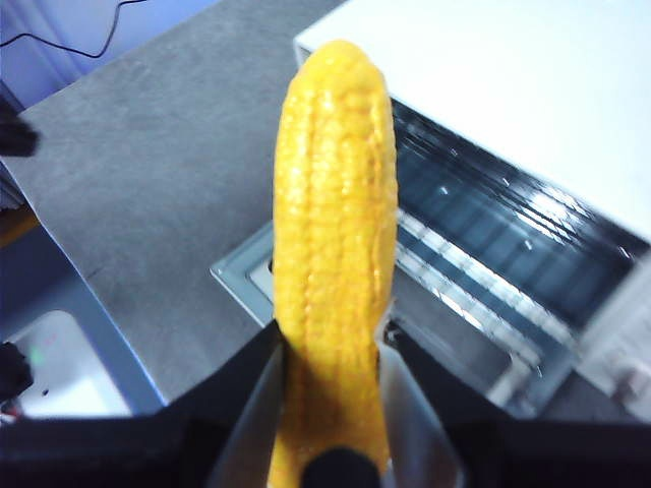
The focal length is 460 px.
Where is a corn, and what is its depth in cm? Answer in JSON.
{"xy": [334, 254], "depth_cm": 11.1}
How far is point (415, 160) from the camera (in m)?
0.53
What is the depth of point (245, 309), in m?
0.47
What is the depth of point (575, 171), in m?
0.27
